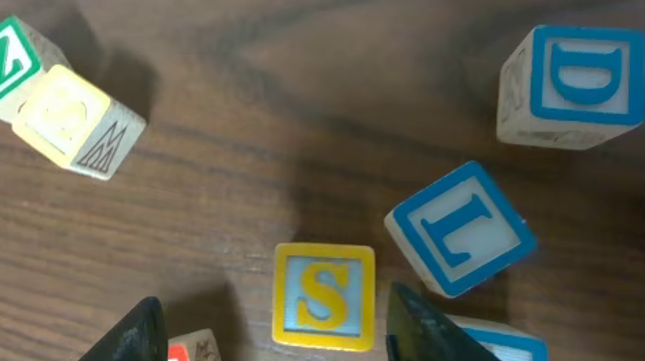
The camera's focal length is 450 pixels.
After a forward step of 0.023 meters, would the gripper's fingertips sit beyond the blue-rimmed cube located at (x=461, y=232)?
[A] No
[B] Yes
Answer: [A]
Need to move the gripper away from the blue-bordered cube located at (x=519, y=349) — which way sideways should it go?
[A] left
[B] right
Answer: [A]
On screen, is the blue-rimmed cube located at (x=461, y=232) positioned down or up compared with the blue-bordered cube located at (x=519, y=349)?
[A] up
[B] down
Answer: [A]
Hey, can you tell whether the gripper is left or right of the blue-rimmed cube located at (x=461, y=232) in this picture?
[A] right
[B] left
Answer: [B]
